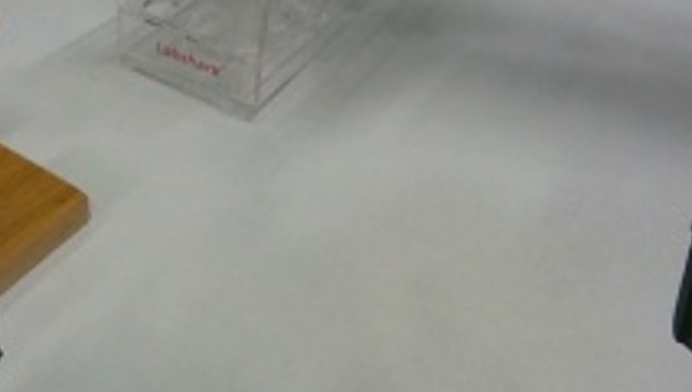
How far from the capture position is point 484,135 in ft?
1.155

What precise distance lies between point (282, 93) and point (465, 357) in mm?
162

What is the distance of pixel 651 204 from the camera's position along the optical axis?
0.333 m

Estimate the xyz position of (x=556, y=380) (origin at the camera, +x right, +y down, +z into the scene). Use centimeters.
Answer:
(7.2, 6.4, 25.6)

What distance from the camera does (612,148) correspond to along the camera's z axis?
1.175 feet

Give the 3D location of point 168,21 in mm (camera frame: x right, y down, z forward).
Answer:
(-84, -82, 325)

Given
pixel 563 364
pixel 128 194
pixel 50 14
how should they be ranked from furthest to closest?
pixel 50 14, pixel 128 194, pixel 563 364

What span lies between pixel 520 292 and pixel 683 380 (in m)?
0.061

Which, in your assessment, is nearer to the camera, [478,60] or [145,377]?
[145,377]

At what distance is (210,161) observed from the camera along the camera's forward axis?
0.308 metres

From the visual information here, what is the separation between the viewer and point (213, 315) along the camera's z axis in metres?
0.251

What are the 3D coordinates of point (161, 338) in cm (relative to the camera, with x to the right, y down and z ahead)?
(-6.4, 4.9, 24.0)

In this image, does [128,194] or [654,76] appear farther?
[654,76]

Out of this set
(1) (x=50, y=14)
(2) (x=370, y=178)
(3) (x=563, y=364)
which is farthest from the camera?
(1) (x=50, y=14)

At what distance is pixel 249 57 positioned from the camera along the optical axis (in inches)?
12.46

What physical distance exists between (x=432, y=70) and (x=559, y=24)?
10.5 cm

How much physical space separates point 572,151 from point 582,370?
125 millimetres

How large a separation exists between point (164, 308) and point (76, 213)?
5.2 cm

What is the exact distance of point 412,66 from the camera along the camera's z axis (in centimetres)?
38.6

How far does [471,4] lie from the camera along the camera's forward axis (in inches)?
17.52

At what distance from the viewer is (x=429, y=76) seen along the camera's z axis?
38.1 centimetres

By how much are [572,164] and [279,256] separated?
0.504ft

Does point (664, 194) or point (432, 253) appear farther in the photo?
point (664, 194)
